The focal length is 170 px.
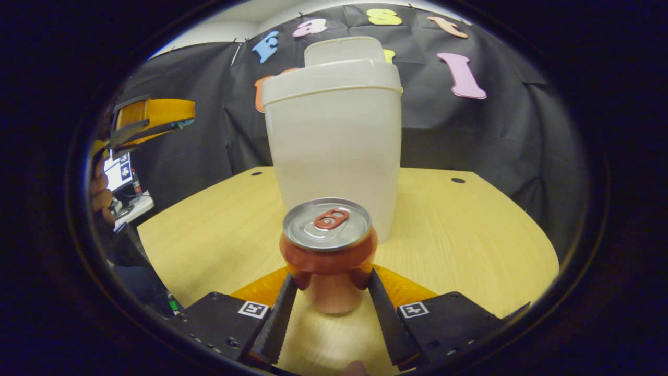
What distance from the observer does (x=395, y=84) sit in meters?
0.154

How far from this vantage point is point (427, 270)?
180 mm

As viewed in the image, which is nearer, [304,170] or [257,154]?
[304,170]

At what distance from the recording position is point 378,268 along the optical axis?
0.128m

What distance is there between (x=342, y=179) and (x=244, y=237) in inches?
9.19

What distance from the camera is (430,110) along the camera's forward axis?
1.642 ft

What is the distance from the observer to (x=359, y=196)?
0.738 feet

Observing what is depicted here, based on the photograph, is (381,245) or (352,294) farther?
(381,245)

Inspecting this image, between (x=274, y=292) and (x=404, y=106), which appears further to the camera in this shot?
(x=404, y=106)

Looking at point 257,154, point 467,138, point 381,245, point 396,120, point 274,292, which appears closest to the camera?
point 274,292

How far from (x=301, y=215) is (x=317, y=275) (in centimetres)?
4.5

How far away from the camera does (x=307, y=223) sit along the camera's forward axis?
0.099 metres

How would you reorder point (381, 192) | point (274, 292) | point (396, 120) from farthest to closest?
point (381, 192), point (396, 120), point (274, 292)

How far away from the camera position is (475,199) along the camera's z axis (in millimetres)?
341

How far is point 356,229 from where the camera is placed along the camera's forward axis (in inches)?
3.73

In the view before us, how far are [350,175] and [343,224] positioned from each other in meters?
0.126

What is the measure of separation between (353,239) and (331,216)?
24 mm

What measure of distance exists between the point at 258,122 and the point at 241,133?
0.162 m

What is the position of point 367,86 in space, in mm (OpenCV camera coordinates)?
(37, -142, 153)

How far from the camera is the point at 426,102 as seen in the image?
49.3 cm

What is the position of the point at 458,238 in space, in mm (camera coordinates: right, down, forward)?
(219, 90, 225)

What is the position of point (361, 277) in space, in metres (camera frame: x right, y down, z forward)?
(0.018, 0.065, 0.099)

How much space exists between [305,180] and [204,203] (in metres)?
0.509
